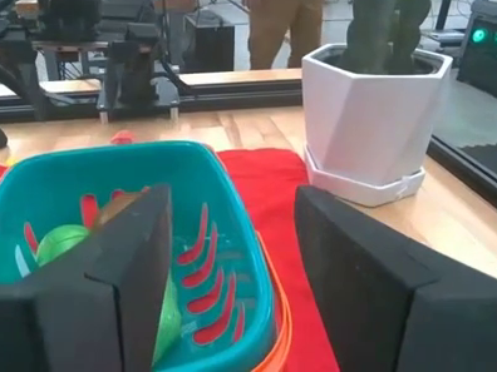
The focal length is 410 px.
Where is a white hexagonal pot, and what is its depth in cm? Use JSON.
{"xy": [372, 110], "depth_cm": 37.7}
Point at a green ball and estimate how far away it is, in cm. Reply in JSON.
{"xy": [67, 234], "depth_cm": 31.9}
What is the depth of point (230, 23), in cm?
269.9
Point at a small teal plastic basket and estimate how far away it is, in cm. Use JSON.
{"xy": [62, 179], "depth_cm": 35.0}
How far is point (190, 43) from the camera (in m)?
2.574
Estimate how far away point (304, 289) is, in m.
0.325
